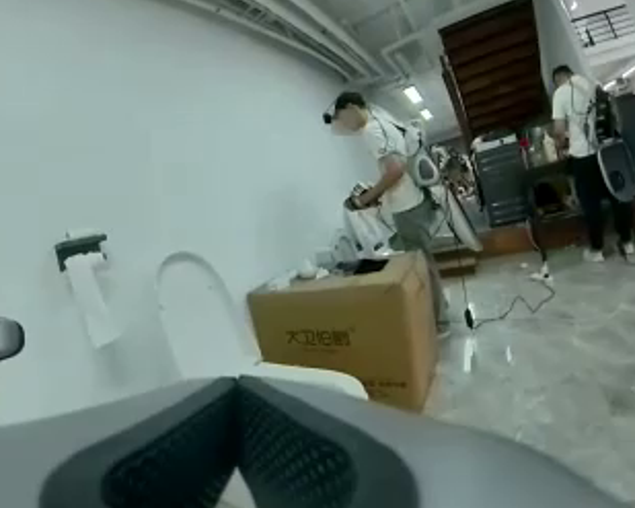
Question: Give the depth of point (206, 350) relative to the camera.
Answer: 1.06 meters

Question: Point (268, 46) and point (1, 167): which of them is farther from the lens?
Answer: point (268, 46)

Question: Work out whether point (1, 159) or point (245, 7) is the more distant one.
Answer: point (245, 7)

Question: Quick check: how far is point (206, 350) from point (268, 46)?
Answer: 2.45 meters

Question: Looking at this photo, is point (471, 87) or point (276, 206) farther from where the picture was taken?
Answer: point (471, 87)

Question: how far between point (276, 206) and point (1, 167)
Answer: 1.54 meters

